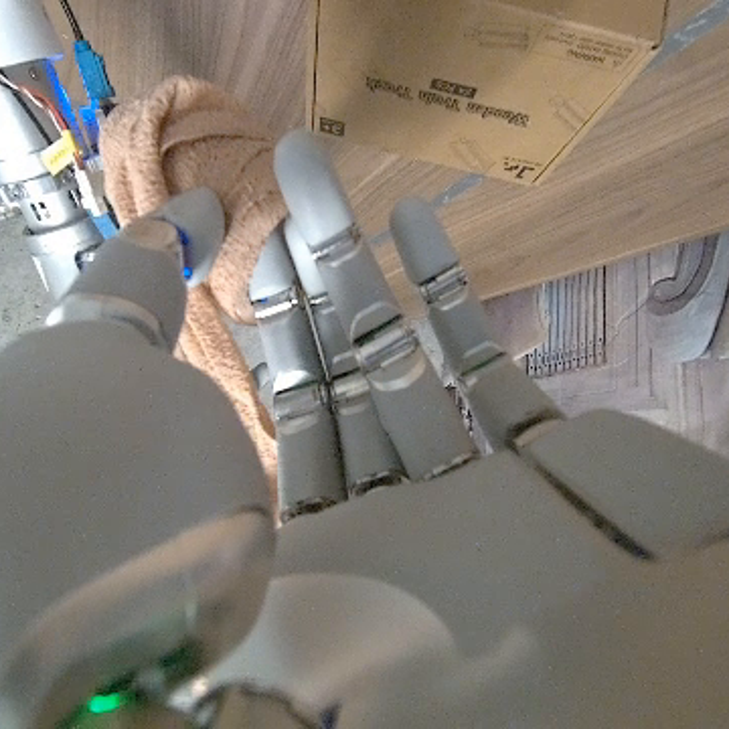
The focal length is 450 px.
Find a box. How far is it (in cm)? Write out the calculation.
Pixel: (466, 84)
Opposite edges: (310, 92), (618, 92)
Apparent size = 618 - 310 = 308 px
Real size: about 20.6 cm
Distance = focal length * real size / apparent size = 450 * 20.6 / 308 = 30.1 cm
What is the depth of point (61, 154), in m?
0.24
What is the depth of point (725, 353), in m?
0.49
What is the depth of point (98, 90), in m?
0.27
